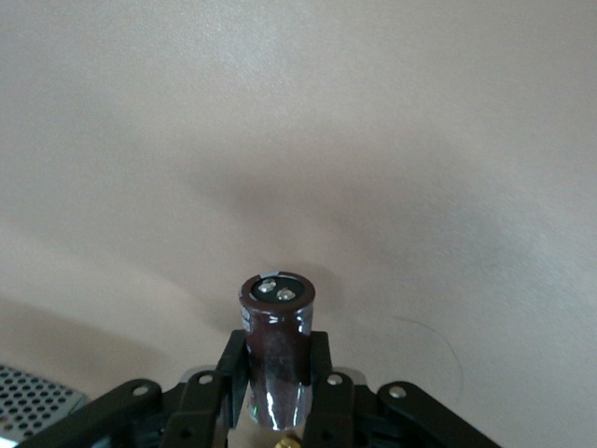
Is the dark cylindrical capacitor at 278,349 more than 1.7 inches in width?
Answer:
Nope.
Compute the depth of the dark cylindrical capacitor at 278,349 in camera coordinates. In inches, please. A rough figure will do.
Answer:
5
